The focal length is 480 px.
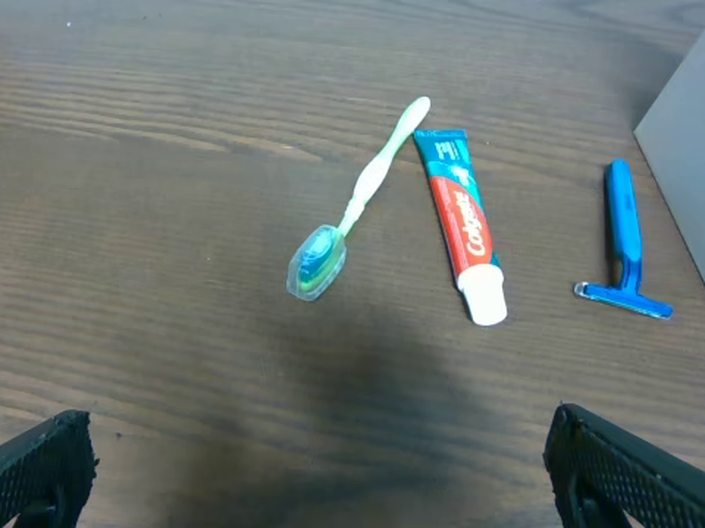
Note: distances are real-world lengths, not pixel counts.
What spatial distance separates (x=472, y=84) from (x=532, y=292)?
0.612 ft

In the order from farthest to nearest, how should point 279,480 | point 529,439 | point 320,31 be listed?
point 320,31 → point 529,439 → point 279,480

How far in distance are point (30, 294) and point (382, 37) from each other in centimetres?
32.7

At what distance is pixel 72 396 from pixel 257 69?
0.267 metres

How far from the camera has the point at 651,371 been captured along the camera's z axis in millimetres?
234

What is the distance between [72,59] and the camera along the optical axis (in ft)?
1.152

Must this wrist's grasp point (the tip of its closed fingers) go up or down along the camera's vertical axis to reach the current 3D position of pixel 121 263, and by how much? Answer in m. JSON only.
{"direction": "up", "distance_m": 0.034}

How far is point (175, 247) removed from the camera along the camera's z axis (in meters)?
0.252

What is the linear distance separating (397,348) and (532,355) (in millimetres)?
64

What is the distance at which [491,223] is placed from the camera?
0.927 feet

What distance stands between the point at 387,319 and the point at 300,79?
8.27 inches

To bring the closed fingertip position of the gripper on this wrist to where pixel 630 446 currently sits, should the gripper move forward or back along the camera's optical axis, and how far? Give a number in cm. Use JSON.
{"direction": "back", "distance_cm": 1.8}

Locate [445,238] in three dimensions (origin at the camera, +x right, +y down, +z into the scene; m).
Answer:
(0.051, -0.014, 0.272)

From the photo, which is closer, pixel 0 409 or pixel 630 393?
pixel 0 409

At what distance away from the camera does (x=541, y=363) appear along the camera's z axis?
23.2 cm

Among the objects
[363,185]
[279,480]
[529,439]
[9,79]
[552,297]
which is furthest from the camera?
[9,79]

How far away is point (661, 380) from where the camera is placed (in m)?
0.232

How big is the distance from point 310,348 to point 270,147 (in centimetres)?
14.6

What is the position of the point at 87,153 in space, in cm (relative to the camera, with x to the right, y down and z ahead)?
(-17.0, -7.1, 29.1)

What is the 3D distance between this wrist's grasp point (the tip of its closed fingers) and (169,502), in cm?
12.1

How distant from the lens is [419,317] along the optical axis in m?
0.241

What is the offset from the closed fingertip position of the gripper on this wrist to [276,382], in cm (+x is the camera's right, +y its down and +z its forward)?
(-2.5, 1.9, 11.9)

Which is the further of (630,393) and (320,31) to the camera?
(320,31)

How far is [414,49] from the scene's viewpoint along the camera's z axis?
0.392 m

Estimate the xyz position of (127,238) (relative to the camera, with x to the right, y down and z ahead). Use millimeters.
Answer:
(-125, -14, 253)

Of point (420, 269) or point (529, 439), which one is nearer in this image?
point (529, 439)

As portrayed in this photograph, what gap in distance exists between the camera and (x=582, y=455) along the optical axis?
0.272 feet
